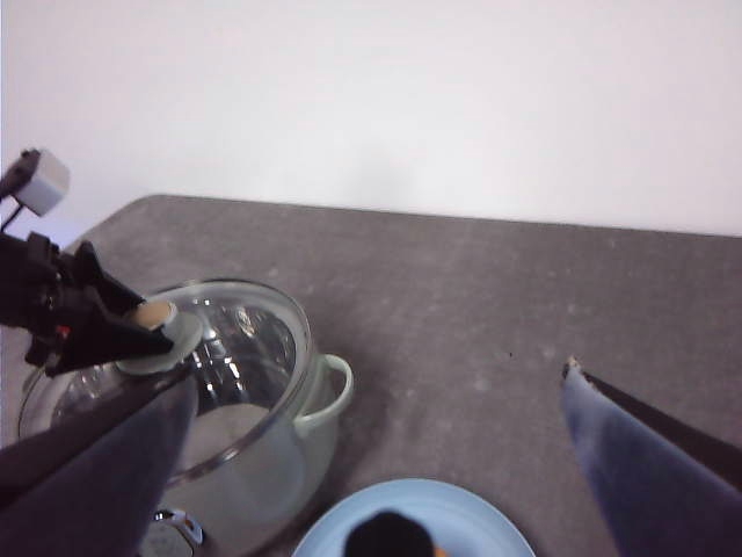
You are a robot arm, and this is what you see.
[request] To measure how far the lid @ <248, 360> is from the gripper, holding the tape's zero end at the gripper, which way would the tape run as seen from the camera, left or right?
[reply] Left
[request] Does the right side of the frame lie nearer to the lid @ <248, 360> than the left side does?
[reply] No
